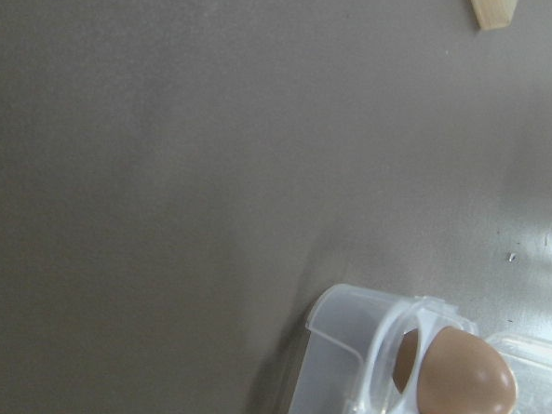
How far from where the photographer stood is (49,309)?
0.345 feet

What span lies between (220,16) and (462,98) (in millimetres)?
187

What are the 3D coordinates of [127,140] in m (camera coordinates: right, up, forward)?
(-0.040, 0.018, 0.115)

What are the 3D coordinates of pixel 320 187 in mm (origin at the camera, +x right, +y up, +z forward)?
(18, 8, 176)

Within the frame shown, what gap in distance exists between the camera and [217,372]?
14.6 centimetres

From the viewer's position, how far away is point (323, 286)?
0.185 meters

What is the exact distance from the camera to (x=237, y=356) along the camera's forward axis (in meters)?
0.153

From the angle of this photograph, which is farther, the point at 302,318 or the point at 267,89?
the point at 302,318

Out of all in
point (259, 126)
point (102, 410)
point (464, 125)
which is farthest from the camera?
point (464, 125)

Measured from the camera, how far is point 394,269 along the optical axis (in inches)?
8.99

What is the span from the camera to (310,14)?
161 mm

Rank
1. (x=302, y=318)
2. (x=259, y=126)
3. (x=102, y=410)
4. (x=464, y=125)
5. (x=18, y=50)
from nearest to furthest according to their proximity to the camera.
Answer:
(x=18, y=50) < (x=102, y=410) < (x=259, y=126) < (x=302, y=318) < (x=464, y=125)

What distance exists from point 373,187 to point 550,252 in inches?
15.18

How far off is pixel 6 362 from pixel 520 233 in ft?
1.335

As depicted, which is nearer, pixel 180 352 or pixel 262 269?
pixel 180 352

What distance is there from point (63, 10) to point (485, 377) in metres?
0.192

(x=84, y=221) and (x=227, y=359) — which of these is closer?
(x=84, y=221)

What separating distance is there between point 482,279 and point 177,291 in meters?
0.275

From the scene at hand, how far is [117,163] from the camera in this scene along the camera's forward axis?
0.114 metres

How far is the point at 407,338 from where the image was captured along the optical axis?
0.171 metres

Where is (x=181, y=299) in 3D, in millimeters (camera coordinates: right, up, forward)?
(-29, -28, 133)

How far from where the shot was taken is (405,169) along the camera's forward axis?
22.5cm

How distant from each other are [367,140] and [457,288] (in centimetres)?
15.5
